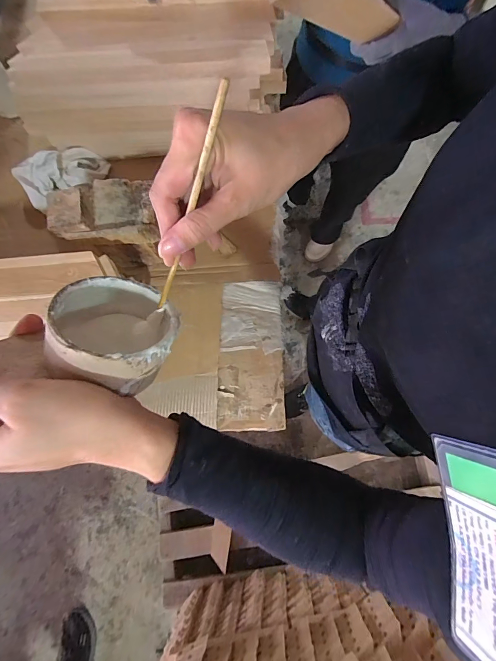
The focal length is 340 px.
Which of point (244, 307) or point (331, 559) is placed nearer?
point (331, 559)

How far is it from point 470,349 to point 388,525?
5.75 inches

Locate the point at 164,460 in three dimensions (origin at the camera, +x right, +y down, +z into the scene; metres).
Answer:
(-0.052, 0.080, 0.229)

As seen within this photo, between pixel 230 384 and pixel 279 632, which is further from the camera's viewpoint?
pixel 279 632

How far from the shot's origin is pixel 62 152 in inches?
28.03

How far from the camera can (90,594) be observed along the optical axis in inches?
47.29

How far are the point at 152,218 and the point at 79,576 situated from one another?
1217 mm

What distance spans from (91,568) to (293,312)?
1.102 meters

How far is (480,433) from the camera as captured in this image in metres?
0.169

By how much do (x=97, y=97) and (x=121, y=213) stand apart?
0.234 metres

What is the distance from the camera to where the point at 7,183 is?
750mm

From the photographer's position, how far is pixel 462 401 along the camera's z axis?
0.182 m

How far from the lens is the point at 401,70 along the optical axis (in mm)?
264

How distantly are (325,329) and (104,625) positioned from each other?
1287 millimetres

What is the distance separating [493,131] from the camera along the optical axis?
0.607ft

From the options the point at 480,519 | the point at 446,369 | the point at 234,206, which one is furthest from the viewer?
the point at 234,206

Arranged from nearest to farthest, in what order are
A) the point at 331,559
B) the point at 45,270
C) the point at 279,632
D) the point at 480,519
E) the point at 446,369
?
the point at 480,519 < the point at 446,369 < the point at 331,559 < the point at 45,270 < the point at 279,632

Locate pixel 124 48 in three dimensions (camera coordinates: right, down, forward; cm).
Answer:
(-20.8, -48.2, 55.4)

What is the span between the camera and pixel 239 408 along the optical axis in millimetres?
659

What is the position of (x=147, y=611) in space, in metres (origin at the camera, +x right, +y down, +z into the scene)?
(-0.308, 0.866, 1.178)

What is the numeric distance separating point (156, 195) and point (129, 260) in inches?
20.69

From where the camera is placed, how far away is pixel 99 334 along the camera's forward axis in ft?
0.927

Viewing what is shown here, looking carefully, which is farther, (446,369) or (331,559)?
(331,559)
